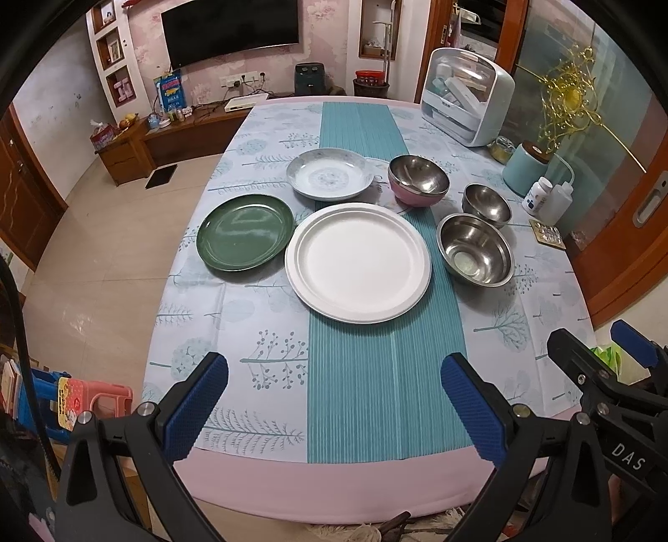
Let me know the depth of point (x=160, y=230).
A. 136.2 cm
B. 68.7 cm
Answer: A
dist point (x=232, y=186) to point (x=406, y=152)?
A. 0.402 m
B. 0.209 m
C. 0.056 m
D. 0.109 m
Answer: A
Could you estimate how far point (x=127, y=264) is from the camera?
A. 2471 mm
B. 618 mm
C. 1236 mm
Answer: C
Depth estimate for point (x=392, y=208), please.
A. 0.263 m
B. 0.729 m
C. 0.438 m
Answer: C
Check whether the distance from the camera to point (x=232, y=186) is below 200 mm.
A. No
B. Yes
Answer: A
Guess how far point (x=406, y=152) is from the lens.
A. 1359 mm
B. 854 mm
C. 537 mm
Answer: C
